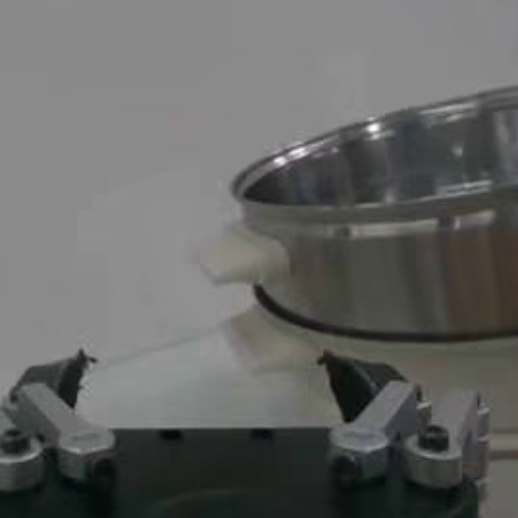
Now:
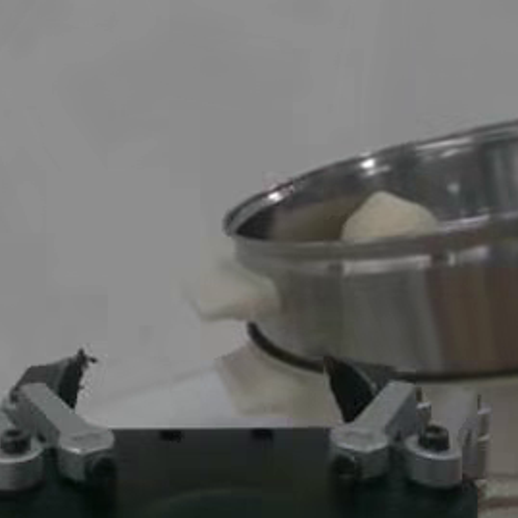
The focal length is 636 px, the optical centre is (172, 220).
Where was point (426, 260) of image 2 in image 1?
[432, 224]
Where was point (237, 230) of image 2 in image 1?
[244, 193]
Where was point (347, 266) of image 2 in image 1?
[354, 230]
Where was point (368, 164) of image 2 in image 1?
[373, 128]
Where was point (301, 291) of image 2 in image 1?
[309, 254]
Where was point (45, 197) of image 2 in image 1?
[49, 163]
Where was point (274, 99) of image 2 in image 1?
[277, 63]
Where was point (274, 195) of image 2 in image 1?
[279, 159]
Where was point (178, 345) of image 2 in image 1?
[181, 309]
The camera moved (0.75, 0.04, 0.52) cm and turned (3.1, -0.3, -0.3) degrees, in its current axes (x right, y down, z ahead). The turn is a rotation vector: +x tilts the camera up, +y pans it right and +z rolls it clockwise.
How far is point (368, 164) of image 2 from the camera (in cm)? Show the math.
In image 1: (373, 128)
Lens distortion: small
With the camera's turn undone = (373, 128) rotated by (-3.1, 0.3, 0.3) degrees = (376, 164)
Disparity in x = 376 - 368 = 8 px, too small to triangulate
Depth ≈ 51.6 cm
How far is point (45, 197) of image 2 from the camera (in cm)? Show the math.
In image 1: (49, 163)
Lens distortion: small
With the camera's turn undone = (49, 163) rotated by (-3.1, 0.3, 0.3) degrees = (53, 197)
Disparity in x = 53 - 45 = 8 px, too small to triangulate
Depth ≈ 68.2 cm
